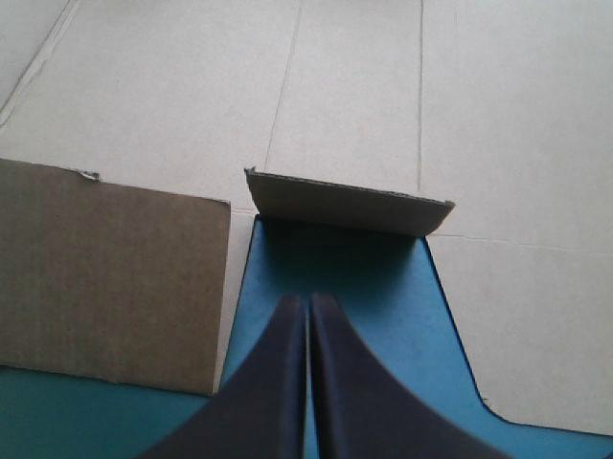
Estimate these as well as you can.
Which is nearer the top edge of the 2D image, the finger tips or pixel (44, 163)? pixel (44, 163)
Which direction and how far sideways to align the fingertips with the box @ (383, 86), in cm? right 6.0 centimetres
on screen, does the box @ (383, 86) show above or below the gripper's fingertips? above
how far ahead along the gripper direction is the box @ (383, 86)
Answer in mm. 254 millimetres
